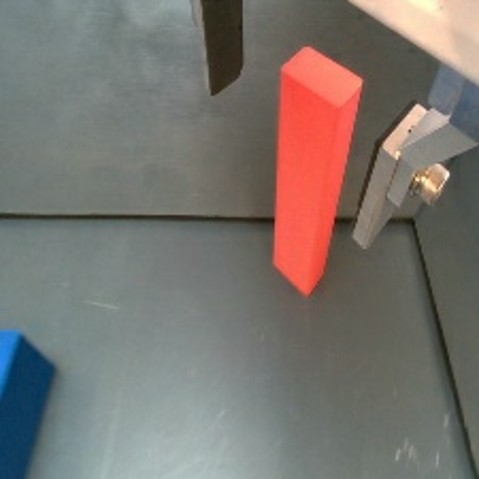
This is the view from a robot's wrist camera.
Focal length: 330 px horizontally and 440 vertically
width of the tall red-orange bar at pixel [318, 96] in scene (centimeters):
4.5
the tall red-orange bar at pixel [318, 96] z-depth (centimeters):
17.8
